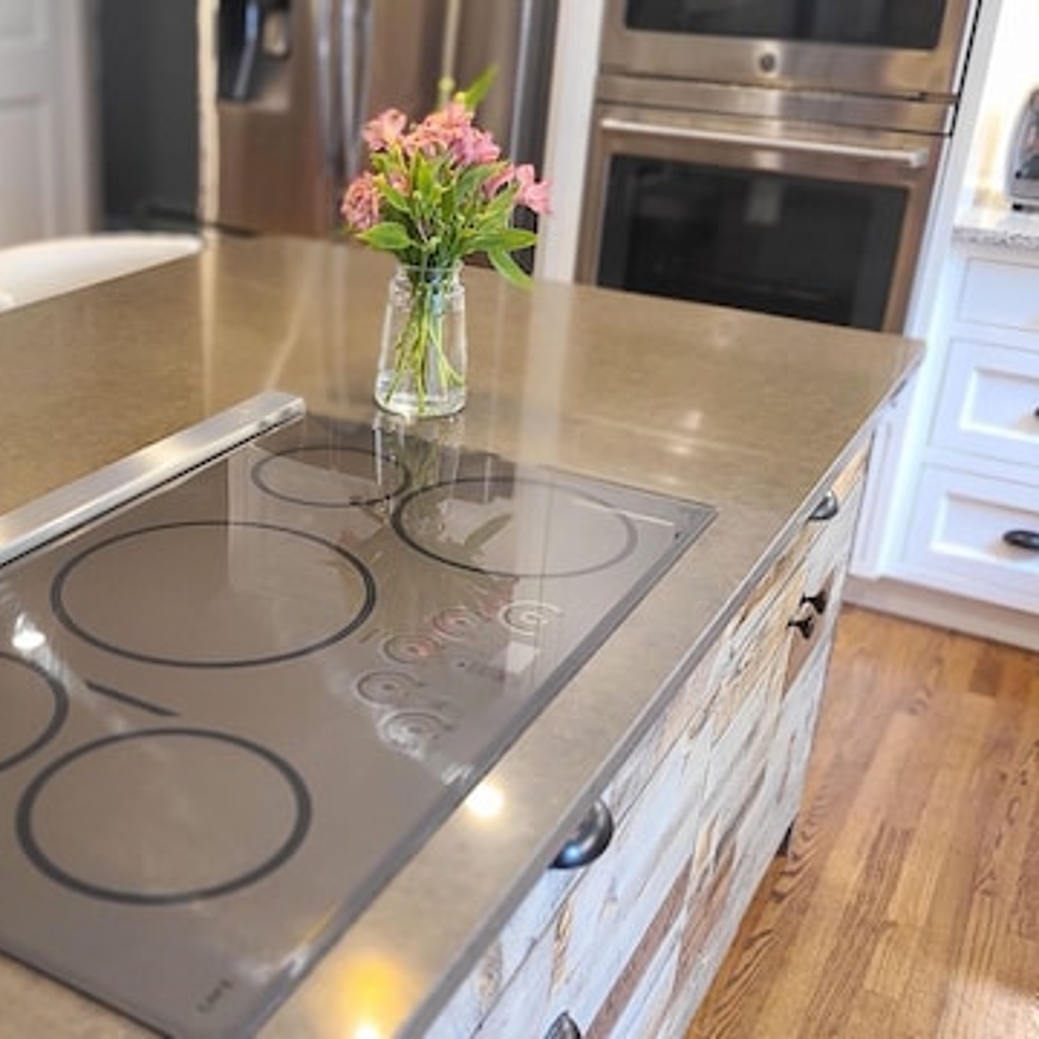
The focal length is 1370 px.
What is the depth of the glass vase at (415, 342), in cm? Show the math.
Edges: (421, 268), (421, 419)
Actual size ≈ 16.4 cm
Apparent size = 419 - 268 = 151 px
Depth = focal length × actual size / apparent size = 1370 × 16.4 / 151 = 148.8 cm
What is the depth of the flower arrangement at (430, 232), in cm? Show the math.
Edges: (397, 109), (449, 417)
Actual size ≈ 31.8 cm
Apparent size = √((449 - 397)² + (417 - 109)²) = 312 px
Depth = focal length × actual size / apparent size = 1370 × 31.8 / 312 = 139.6 cm
